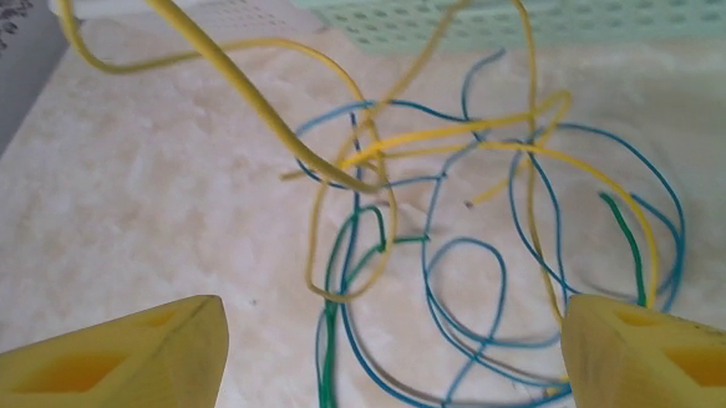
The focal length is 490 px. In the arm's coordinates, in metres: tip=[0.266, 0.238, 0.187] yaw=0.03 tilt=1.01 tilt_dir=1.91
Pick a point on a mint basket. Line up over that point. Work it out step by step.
Mint basket: at (554, 5)
Spot straight below the gripper: (558, 362)
Gap right in the image ≈ 0.034 m
Gap up in the image ≈ 0.168 m
Image right, in the arm's axes = (cos(yaw), sin(yaw)) = (cos(0.03), sin(0.03)) = (1.000, 0.030)
Image up, in the arm's axes = (-sin(yaw), cos(yaw)) = (-0.030, 1.000)
Move = gap right * image right + gap up * image up = 0.034 * (1.000, 0.030) + 0.168 * (-0.030, 1.000) = (0.029, 0.169) m
New position = tip + move = (0.266, 0.238) + (0.029, 0.169) = (0.295, 0.407) m
Distance to move = sqrt(0.029^2 + 0.169^2) = 0.171 m
Already lined up (within 0.02 m)? 0.171 >= 0.02, so no
